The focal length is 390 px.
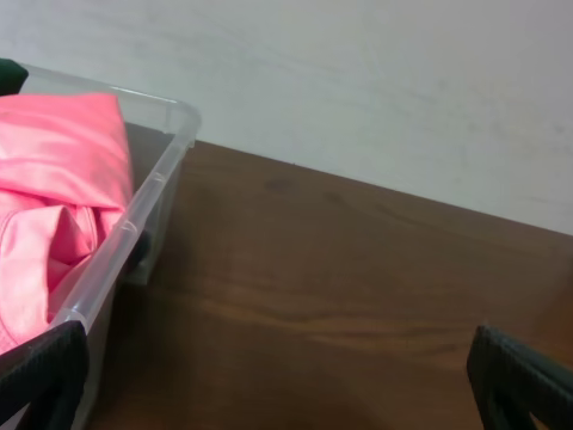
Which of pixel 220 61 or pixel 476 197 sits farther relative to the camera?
pixel 476 197

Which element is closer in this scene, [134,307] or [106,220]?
[106,220]

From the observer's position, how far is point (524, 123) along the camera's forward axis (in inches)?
22.85

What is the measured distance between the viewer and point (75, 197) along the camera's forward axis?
7.12 inches

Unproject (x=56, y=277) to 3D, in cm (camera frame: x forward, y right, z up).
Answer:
(14.7, -8.9, -2.4)

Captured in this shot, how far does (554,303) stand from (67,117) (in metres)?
0.542

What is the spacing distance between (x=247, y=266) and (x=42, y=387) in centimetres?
30.9

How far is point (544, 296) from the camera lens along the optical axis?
48.1cm

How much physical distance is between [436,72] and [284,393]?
1.559 ft

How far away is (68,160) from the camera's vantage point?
0.195 m

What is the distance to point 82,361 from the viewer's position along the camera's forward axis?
0.305ft

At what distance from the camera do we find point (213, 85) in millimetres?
552

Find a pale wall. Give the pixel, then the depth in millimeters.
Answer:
[400,83], 555 millimeters

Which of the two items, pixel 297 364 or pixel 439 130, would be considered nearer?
pixel 297 364

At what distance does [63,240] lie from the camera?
156 millimetres

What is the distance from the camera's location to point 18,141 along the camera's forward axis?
19.0 centimetres

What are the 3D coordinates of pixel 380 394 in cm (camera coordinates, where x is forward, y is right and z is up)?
(29.8, 7.2, -13.8)

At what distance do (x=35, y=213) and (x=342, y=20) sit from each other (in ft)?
1.580
